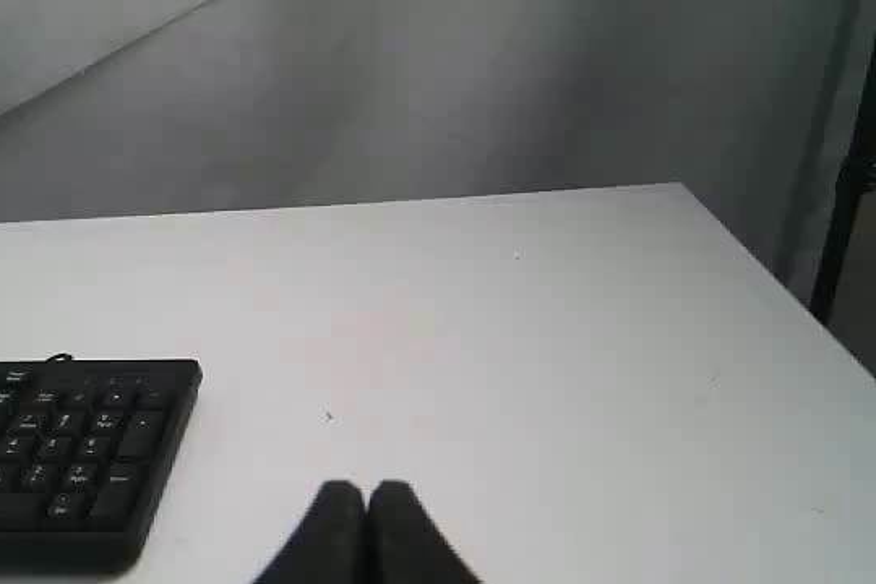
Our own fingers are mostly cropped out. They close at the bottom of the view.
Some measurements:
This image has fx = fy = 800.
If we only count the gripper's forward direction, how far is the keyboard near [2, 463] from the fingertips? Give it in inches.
About 9.2 in, forward only.

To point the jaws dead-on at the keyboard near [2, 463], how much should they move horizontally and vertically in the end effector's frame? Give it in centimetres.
The gripper should go 16.2 cm to the left and 10.2 cm down.

